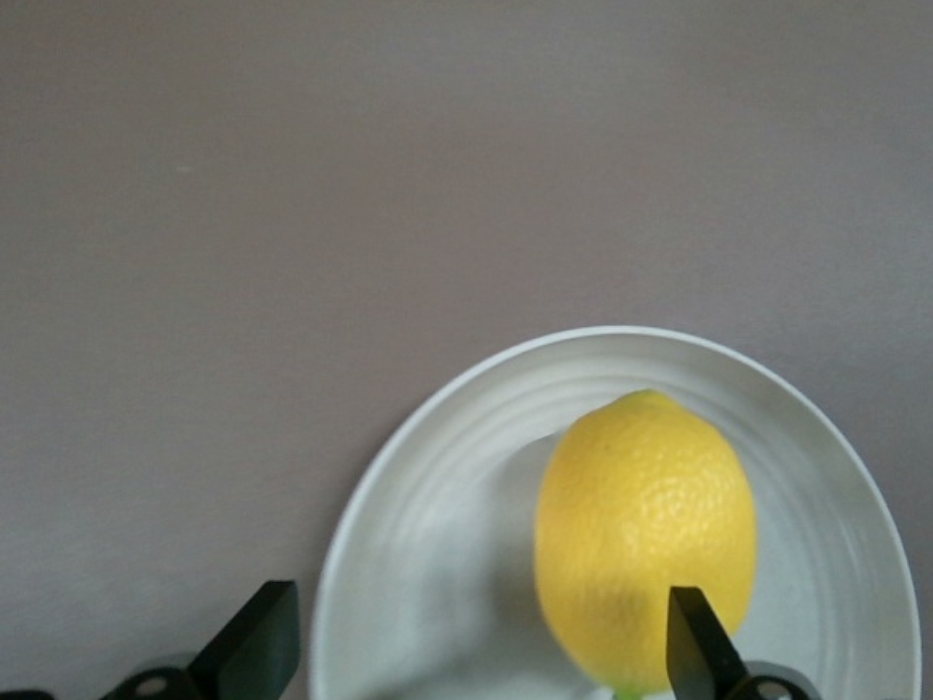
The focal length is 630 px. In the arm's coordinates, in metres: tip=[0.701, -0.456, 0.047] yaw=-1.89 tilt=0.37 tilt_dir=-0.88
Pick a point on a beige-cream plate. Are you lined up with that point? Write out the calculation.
Beige-cream plate: pixel (421, 532)
Spot straight below the gripper: (468, 598)
Gap right in the image ≈ -0.015 m
Gap up in the image ≈ 0.020 m
Image right, in the arm's axes = (cos(yaw), sin(yaw)) = (cos(-1.89), sin(-1.89)) = (-0.314, -0.949)
Image up, in the arm's axes = (-sin(yaw), cos(yaw)) = (0.949, -0.314)
Move = gap right · image right + gap up · image up = -0.015 · (-0.314, -0.949) + 0.020 · (0.949, -0.314) = (0.024, 0.008) m
Goal = tip + move = (0.701, -0.456) + (0.024, 0.008) = (0.725, -0.448) m
Length of the move = √(0.024² + 0.008²) = 0.025 m
Lined up (within 0.02 m)? 0.025 ≥ 0.02, so no
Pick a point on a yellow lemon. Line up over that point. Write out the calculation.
Yellow lemon: pixel (647, 532)
Spot straight below the gripper: (468, 598)
Gap right in the image ≈ 0.040 m
Gap up in the image ≈ 0.020 m
Image right, in the arm's axes = (cos(yaw), sin(yaw)) = (cos(-1.89), sin(-1.89)) = (-0.314, -0.949)
Image up, in the arm's axes = (-sin(yaw), cos(yaw)) = (0.949, -0.314)
Move = gap right · image right + gap up · image up = 0.040 · (-0.314, -0.949) + 0.020 · (0.949, -0.314) = (0.006, -0.044) m
Goal = tip + move = (0.701, -0.456) + (0.006, -0.044) = (0.707, -0.500) m
Length of the move = √(0.006² + (-0.044)²) = 0.044 m
Lined up before the move (within 0.02 m)? 0.044 ≥ 0.02, so no
